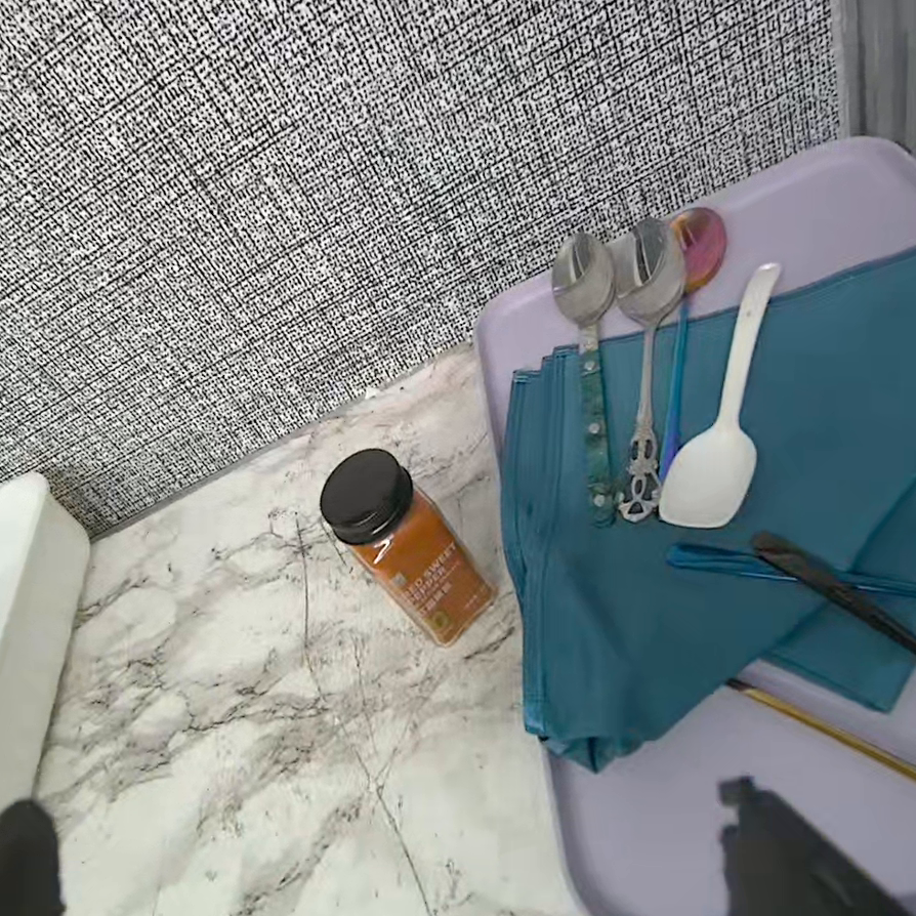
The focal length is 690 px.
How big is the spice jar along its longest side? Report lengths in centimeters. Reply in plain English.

Estimated 10.8cm.

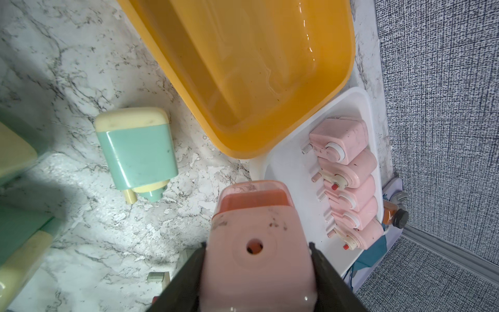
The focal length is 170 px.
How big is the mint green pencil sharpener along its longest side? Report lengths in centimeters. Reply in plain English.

Estimated 8.1cm.

